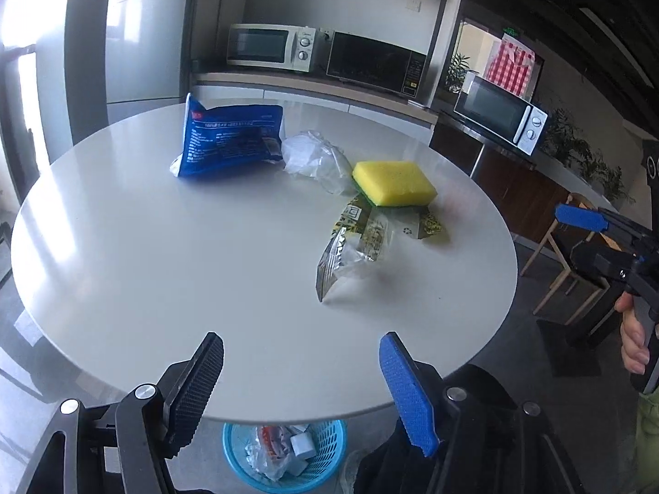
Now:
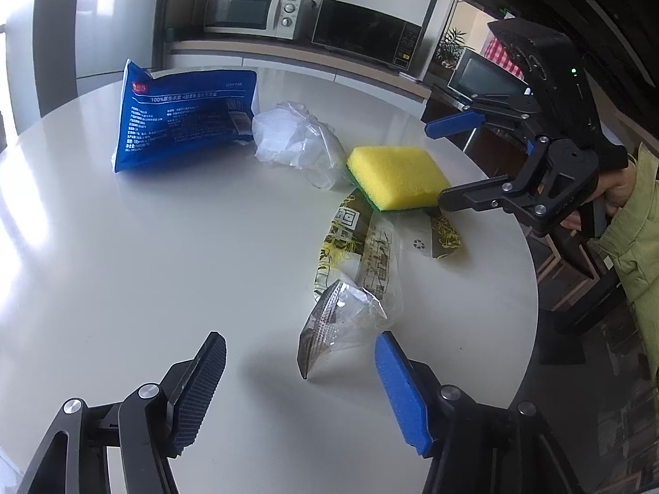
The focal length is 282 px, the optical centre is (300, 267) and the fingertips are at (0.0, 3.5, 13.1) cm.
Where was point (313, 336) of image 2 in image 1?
[324, 272]
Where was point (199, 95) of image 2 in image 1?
[240, 124]
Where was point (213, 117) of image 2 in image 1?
[251, 141]
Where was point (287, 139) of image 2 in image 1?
[308, 157]
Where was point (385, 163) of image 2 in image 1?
[380, 172]
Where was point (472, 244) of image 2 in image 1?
[455, 233]
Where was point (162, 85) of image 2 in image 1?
[213, 115]
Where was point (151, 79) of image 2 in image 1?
[205, 109]
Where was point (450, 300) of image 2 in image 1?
[431, 269]
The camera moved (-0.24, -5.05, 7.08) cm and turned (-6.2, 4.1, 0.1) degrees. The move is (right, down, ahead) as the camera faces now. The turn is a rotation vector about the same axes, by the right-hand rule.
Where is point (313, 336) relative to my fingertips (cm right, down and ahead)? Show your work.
In image 1: (324, 272)
Lens distortion: small
With the camera's turn undone = (324, 272) rotated by (6.2, -4.1, -0.1) degrees = (304, 241)
Parallax in y = 241 - 336 = -95 px
Pixels from centre = 241 - 267 = -26 px
Depth = (focal length × move down - pixels from centre × move ahead) / parallax = (282 × (-5.05) - (-26) × 7.08) / (-95) = (-1424.1 - (-184.08)) / (-95) = -1240.02 / (-95) = 13.1 cm
Right of the camera = (x - centre x) × depth / focal length = (313 - 300) × 13.1 / 282 = 0.6 cm
Down from the camera = (y - centre y) × depth / focal length = (336 - 267) × 13.1 / 282 = 3.2 cm
Offset = (right, down, depth) - fingertips = (0.6, 3.2, 13.1) - (0.0, 3.5, 13.1) = (0.6, -0.3, 0.0) cm
If I closed now, would that point be between the fingertips? yes
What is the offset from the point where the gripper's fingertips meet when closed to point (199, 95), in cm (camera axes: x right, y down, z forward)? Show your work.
In image 1: (240, 124)
Lens distortion: too large to triangulate
Estimated depth ≈ 21.9 cm
Right of the camera ≈ -9.5 cm
Down from the camera ≈ -16.3 cm
Offset = (right, down, depth) - fingertips = (-9.5, -16.3, 21.9) - (0.0, 3.5, 13.1) = (-9.5, -19.8, 8.8) cm
If I closed now, would that point be between the fingertips? no
